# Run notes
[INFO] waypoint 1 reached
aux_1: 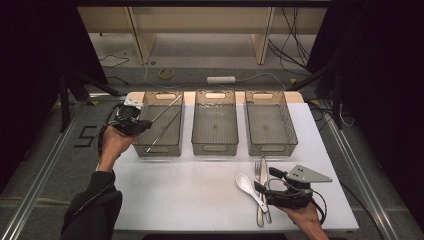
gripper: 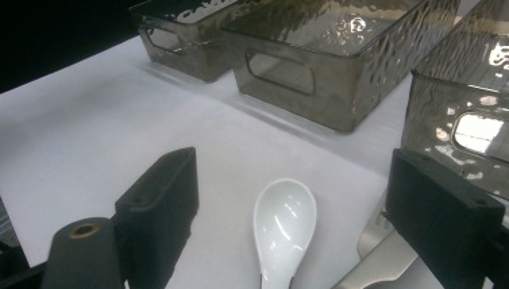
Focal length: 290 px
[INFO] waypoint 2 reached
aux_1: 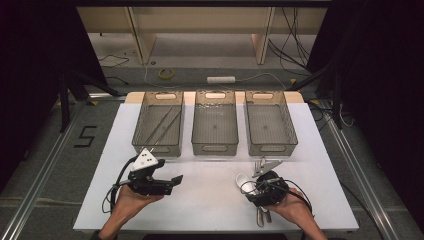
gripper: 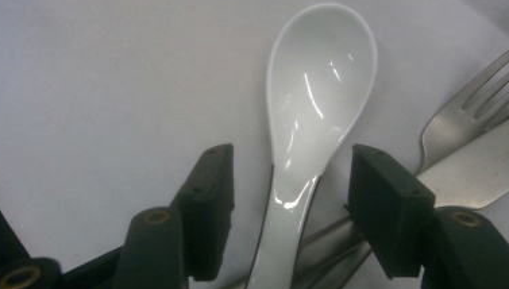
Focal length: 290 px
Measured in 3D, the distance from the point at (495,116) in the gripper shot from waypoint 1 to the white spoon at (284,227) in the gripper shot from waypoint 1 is 145 millimeters.
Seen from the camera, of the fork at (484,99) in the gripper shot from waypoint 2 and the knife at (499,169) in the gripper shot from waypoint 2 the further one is the fork.
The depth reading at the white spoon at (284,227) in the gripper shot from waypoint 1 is 204 millimeters.
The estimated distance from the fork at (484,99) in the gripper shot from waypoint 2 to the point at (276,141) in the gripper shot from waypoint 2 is 93 millimeters.
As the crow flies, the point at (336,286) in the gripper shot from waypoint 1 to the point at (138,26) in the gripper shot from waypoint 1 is 412 millimeters.
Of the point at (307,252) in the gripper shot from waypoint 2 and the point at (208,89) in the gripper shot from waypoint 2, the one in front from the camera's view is the point at (307,252) in the gripper shot from waypoint 2.
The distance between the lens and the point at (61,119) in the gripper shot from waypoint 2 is 140 millimeters.
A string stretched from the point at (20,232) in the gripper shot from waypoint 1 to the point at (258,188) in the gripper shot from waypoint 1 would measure 199 millimeters.
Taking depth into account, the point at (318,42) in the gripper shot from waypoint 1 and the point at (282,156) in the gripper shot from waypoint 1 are 220 millimeters apart.
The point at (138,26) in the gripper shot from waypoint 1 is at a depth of 417 millimeters.
